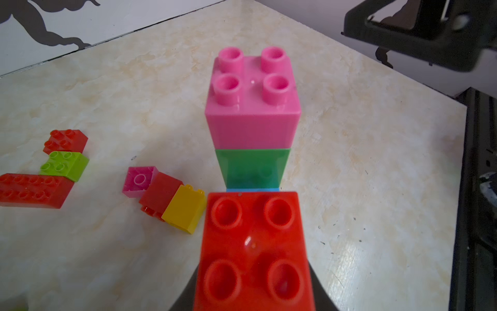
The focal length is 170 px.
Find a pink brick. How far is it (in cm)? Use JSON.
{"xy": [252, 108], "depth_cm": 6.0}
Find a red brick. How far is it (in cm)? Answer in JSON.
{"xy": [252, 242], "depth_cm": 5.8}
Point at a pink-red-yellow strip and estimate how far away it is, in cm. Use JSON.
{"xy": [163, 202], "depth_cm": 19.2}
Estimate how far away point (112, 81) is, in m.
0.317
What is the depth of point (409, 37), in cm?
11.2
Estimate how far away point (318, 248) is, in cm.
21.5
